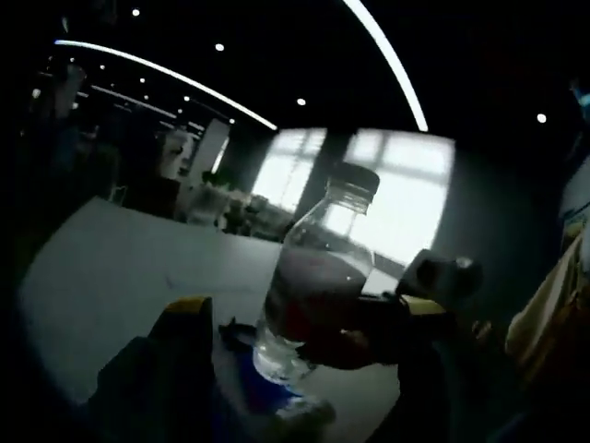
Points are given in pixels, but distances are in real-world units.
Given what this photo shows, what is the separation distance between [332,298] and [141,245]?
28.06 inches

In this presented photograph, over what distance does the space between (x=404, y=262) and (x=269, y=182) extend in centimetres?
308.1

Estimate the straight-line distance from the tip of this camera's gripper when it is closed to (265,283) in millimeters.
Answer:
641

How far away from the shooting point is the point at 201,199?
2051mm

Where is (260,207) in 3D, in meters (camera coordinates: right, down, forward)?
(-0.662, -0.146, 3.011)

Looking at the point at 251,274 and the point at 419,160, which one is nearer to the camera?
the point at 251,274

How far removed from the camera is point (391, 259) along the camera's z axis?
6.984ft

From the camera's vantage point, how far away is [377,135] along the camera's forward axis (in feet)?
8.74

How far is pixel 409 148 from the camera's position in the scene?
226.8 cm

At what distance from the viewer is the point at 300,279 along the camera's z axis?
10.6 centimetres

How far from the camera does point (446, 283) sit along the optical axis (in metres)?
0.14

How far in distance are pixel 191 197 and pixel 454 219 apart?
316.5 cm

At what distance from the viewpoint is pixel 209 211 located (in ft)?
7.04

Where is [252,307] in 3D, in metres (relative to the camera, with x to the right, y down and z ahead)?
(-0.149, 0.268, 0.518)

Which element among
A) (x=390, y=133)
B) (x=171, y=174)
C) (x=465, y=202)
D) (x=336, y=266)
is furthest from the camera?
(x=390, y=133)

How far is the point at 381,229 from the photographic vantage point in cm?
232.0

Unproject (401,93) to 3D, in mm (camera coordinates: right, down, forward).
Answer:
(1398, -1738, 2112)

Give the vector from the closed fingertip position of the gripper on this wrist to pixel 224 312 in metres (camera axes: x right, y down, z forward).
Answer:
(-0.202, 0.199, 0.313)

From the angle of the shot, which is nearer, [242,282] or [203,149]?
[242,282]

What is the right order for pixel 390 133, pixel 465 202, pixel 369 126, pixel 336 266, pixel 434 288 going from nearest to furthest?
1. pixel 336 266
2. pixel 434 288
3. pixel 465 202
4. pixel 390 133
5. pixel 369 126

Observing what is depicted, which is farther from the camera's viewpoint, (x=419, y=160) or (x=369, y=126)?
(x=369, y=126)

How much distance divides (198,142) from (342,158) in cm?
385.2

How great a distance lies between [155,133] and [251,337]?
2477mm

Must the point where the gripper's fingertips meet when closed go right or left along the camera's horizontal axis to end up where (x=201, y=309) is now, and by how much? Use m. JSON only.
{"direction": "left", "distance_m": 0.050}

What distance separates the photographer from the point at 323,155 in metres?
3.29

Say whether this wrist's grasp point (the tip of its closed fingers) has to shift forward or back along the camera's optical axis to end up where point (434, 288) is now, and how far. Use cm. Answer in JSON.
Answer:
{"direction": "forward", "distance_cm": 1.9}

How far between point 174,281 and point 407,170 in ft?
8.56
